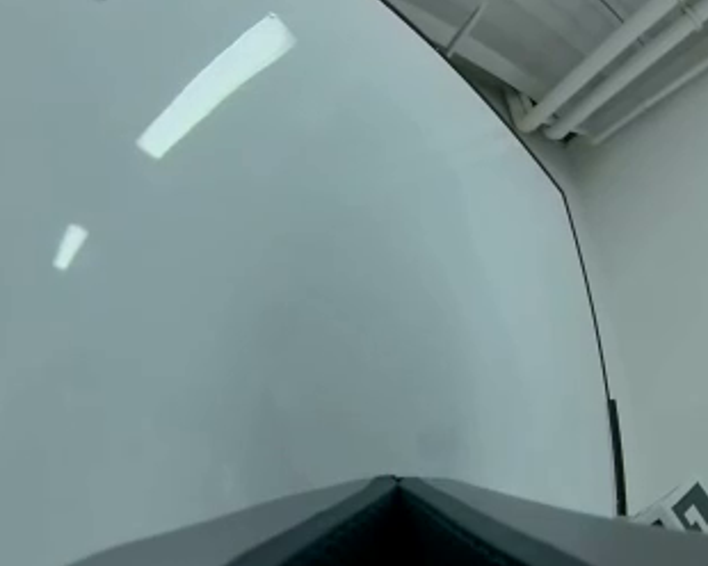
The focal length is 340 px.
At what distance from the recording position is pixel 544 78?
5.445ft

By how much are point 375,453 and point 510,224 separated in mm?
410

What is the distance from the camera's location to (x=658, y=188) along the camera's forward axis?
4.405ft

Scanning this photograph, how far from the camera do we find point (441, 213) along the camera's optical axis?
35.7cm

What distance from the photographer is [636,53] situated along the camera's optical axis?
1.23 metres

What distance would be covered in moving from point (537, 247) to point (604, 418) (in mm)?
401

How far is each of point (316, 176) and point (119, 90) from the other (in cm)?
14.0

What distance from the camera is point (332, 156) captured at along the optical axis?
0.27 m

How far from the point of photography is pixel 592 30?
4.523ft

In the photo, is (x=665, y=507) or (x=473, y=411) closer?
(x=665, y=507)

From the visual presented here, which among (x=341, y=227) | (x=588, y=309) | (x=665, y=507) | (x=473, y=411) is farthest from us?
(x=588, y=309)

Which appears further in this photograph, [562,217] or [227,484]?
[562,217]

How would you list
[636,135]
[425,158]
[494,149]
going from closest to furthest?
[425,158], [494,149], [636,135]

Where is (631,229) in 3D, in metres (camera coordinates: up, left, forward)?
(0.310, -1.401, 1.439)

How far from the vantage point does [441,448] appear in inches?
9.65

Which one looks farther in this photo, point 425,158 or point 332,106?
point 425,158

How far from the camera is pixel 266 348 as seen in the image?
0.612 ft

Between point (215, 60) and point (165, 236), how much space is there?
148 millimetres

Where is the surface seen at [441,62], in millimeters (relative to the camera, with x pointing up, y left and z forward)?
(385, -142, 539)

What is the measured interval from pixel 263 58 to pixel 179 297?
0.21 meters

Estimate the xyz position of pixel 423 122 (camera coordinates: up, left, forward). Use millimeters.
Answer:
(199, -81, 402)

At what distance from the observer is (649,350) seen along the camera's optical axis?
120.1 centimetres

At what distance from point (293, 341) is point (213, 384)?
2.07 inches
